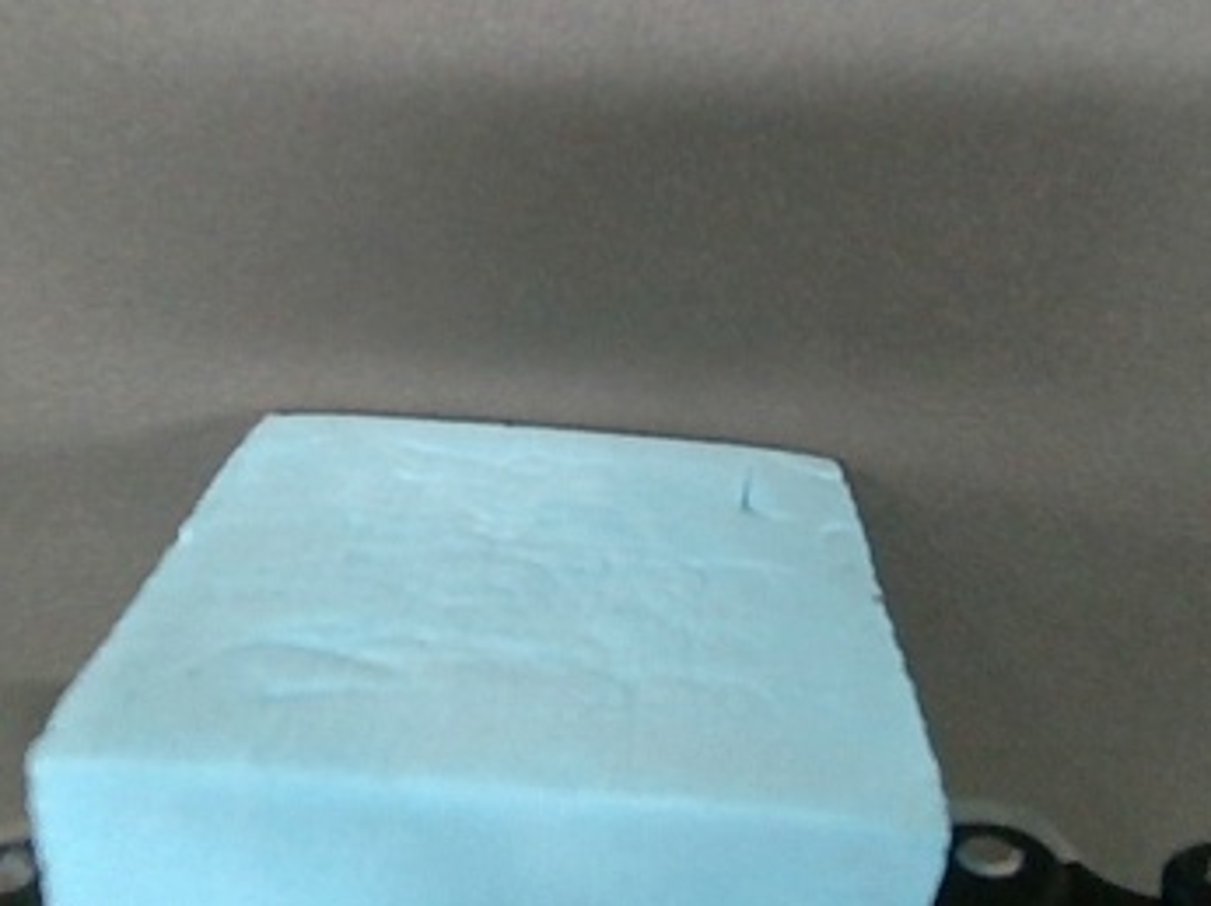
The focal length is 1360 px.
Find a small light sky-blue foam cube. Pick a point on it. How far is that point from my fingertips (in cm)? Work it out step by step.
Where the fingertips would meet: pixel (538, 783), depth: about 16.4 cm
Small light sky-blue foam cube: pixel (491, 701), depth: about 10.0 cm
Ahead = object depth - fingertip depth = 10.0 - 16.4 = -6.4 cm
Right of the fingertips: about 0.1 cm
Down from the fingertips: about -3.0 cm
Distance = sqrt(ahead^2 + right^2 + down^2) = sqrt((-6.4)^2 + 0.1^2 + (-3.0)^2) = 7.1 cm
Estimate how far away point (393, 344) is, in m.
0.139
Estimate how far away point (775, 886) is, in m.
0.095
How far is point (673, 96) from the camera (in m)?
0.132
